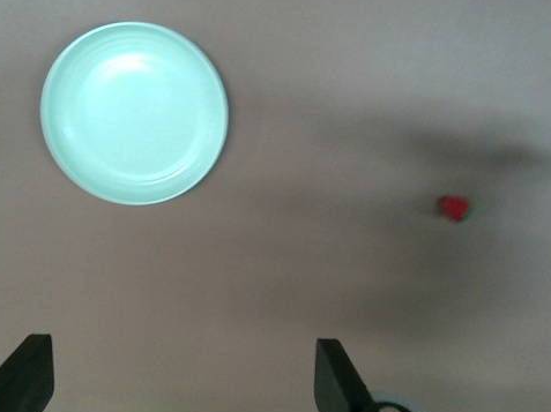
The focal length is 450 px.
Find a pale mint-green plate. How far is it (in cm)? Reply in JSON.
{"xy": [133, 113], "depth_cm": 50.7}
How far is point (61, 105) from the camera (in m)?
0.49
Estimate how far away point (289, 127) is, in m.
0.53
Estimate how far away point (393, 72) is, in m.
0.51
